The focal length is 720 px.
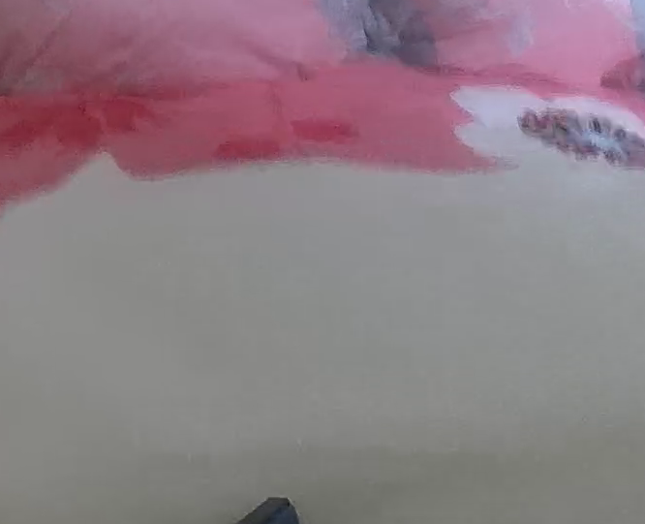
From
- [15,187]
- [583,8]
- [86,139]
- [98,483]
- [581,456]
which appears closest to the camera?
[98,483]

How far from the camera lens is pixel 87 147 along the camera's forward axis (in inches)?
18.30

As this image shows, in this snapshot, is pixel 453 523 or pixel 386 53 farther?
pixel 386 53

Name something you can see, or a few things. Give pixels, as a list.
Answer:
- white towel [435,376]

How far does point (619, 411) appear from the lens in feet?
0.643

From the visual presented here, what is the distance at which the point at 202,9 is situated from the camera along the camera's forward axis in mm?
531

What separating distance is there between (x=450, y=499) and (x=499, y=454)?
2.1cm

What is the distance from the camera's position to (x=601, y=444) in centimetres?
18.5

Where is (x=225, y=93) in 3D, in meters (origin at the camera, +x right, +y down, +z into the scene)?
(-0.081, -0.134, 0.567)

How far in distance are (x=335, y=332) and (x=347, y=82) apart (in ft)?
1.431

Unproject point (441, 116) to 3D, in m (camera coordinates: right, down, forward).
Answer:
(0.093, -0.119, 0.576)

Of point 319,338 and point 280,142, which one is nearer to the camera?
point 319,338

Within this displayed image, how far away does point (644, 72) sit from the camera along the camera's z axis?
2.254ft

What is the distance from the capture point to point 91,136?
1.599ft

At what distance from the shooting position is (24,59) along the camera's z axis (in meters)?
0.503

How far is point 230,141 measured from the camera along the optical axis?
48.8cm

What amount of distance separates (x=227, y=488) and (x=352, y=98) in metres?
0.468

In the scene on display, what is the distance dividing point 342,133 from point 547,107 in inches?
8.75
